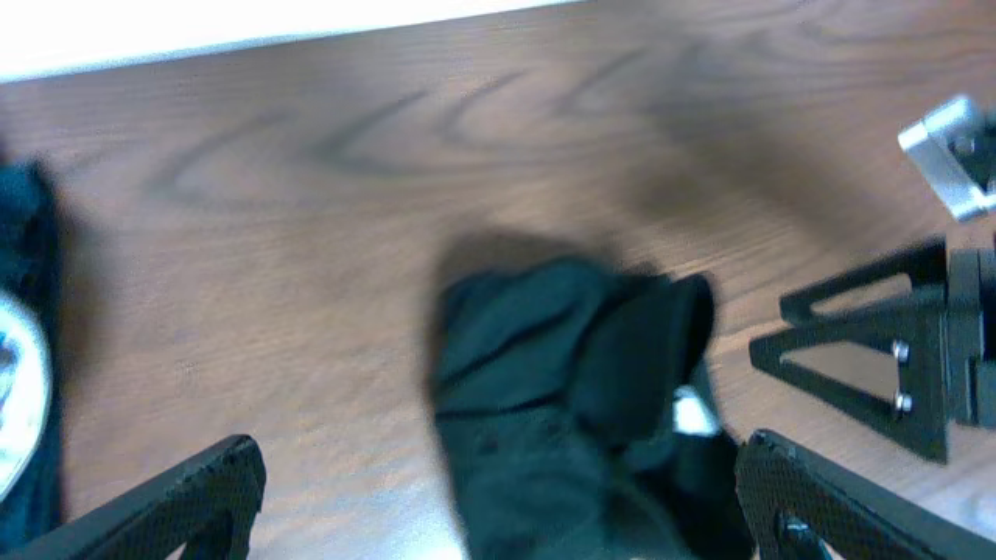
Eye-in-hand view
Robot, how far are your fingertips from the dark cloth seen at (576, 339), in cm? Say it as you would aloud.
Twenty-two centimetres
